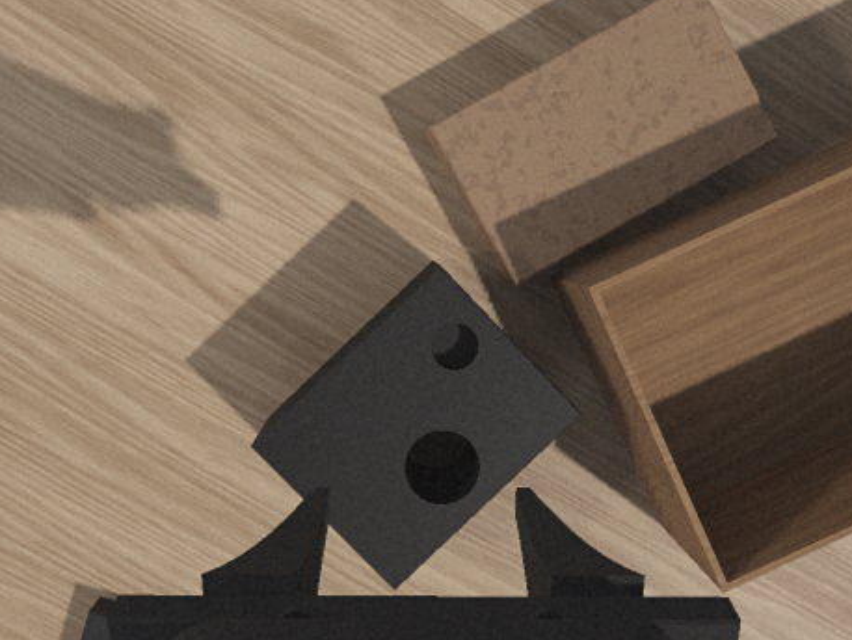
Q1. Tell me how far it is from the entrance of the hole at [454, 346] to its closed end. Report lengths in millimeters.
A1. 7 millimetres

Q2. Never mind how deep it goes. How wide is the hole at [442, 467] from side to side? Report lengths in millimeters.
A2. 21 millimetres

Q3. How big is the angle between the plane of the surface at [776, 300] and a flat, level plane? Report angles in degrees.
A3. 0°

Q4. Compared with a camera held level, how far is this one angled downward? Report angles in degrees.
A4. 83°

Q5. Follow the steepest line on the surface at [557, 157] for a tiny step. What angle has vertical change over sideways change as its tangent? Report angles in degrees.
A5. 0°

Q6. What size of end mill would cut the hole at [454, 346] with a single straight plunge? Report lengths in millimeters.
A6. 13 millimetres

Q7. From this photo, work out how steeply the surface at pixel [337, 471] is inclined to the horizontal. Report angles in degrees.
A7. 0°

